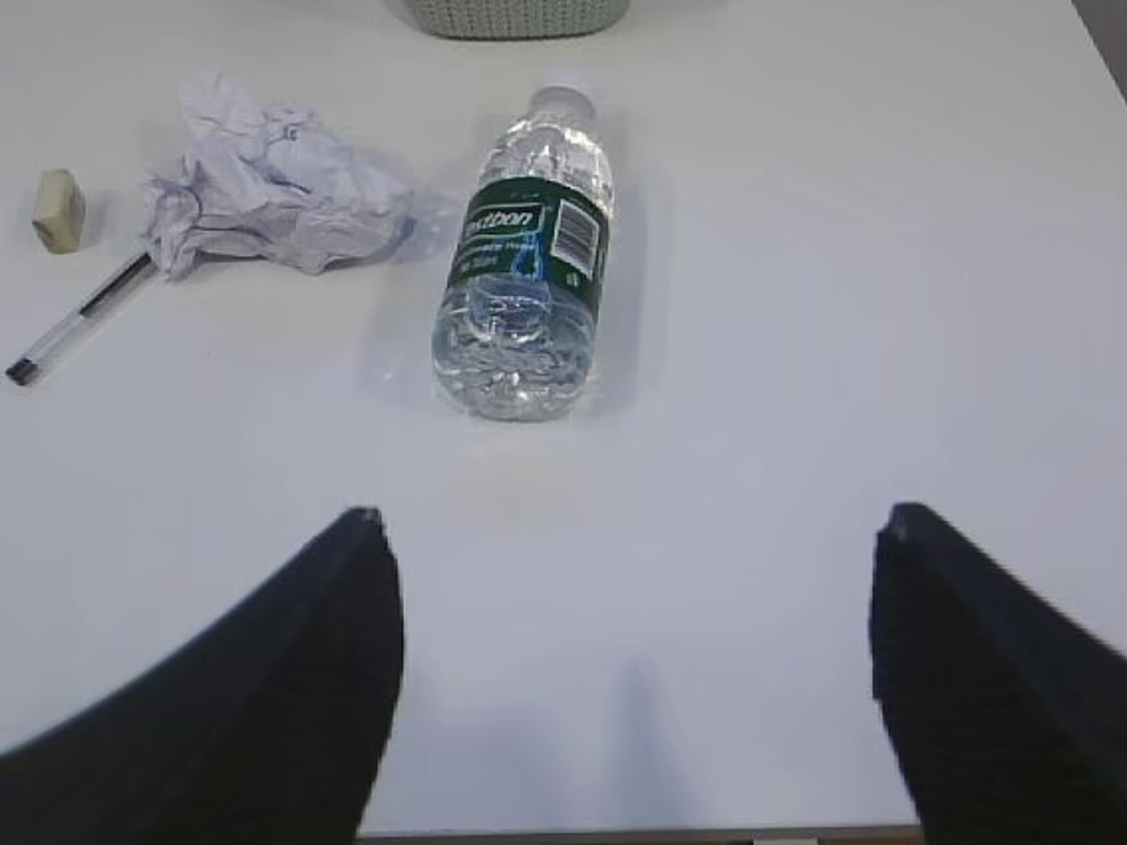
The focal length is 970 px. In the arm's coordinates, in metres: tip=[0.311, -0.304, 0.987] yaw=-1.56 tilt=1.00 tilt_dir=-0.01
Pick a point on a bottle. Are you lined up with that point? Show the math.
Bottle: pixel (513, 333)
Spot straight below the gripper: (601, 799)
Gap right in the picture ~ -0.032 m
Gap up in the picture ~ 0.150 m
Picture right, in the arm's axes = (cos(yaw), sin(yaw)) = (cos(-1.56), sin(-1.56)) = (0.011, -1.000)
Picture up, in the arm's axes = (-sin(yaw), cos(yaw)) = (1.000, 0.011)
Move = gap right * picture right + gap up * picture up = -0.032 * (0.011, -1.000) + 0.150 * (1.000, 0.011) = (0.150, 0.034) m
New position = tip + move = (0.311, -0.304) + (0.150, 0.034) = (0.461, -0.270) m
Distance to move = sqrt(0.150**2 + 0.034**2) = 0.154 m
Lined up (within 0.02 m)? 0.154 >= 0.02, so no
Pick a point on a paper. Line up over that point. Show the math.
Paper: pixel (267, 187)
Spot straight below the gripper: (601, 799)
Gap right in the picture ~ -0.137 m
Gap up in the picture ~ 0.226 m
Picture right, in the arm's axes = (cos(yaw), sin(yaw)) = (cos(-1.56), sin(-1.56)) = (0.011, -1.000)
Picture up, in the arm's axes = (-sin(yaw), cos(yaw)) = (1.000, 0.011)
Move = gap right * picture right + gap up * picture up = -0.137 * (0.011, -1.000) + 0.226 * (1.000, 0.011) = (0.224, 0.139) m
New position = tip + move = (0.311, -0.304) + (0.224, 0.139) = (0.535, -0.165) m
Distance to move = sqrt(0.224**2 + 0.139**2) = 0.264 m
Lined up to begin with (within 0.02 m)? 0.264 >= 0.02, so no
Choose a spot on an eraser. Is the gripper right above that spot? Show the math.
Eraser: pixel (60, 199)
Spot straight below the gripper: (601, 799)
Gap right in the picture ~ -0.237 m
Gap up in the picture ~ 0.247 m
Picture right, in the arm's axes = (cos(yaw), sin(yaw)) = (cos(-1.56), sin(-1.56)) = (0.011, -1.000)
Picture up, in the arm's axes = (-sin(yaw), cos(yaw)) = (1.000, 0.011)
Move = gap right * picture right + gap up * picture up = -0.237 * (0.011, -1.000) + 0.247 * (1.000, 0.011) = (0.244, 0.240) m
New position = tip + move = (0.311, -0.304) + (0.244, 0.240) = (0.555, -0.064) m
Distance to move = sqrt(0.244**2 + 0.240**2) = 0.342 m
Lined up (within 0.02 m)? 0.342 >= 0.02, so no
